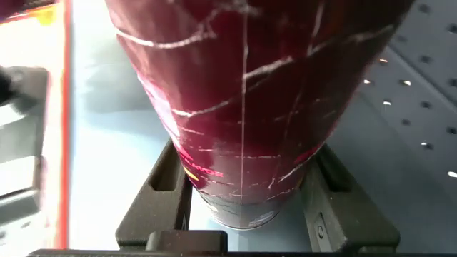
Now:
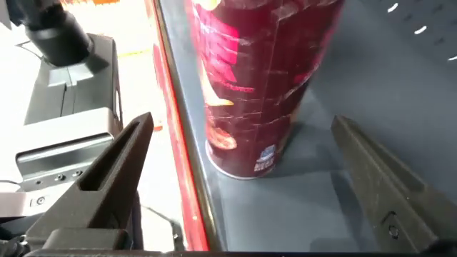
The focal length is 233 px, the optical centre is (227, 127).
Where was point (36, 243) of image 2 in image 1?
on the gripper
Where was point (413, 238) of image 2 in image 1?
on the gripper
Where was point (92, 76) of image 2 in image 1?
[20, 117]
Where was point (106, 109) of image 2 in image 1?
[31, 158]
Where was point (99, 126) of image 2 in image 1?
[20, 180]
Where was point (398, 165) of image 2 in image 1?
on the gripper
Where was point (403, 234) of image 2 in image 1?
on the gripper
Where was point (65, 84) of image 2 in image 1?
out of view
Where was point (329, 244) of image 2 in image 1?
out of view
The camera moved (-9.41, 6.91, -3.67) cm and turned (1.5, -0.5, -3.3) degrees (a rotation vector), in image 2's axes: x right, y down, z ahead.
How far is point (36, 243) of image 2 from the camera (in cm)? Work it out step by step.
In image 1: it moves with the camera, so can't triangulate
Depth by eye: about 6.1 cm
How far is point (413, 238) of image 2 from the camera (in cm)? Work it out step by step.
In image 1: it moves with the camera, so can't triangulate
Depth by eye: about 6.8 cm
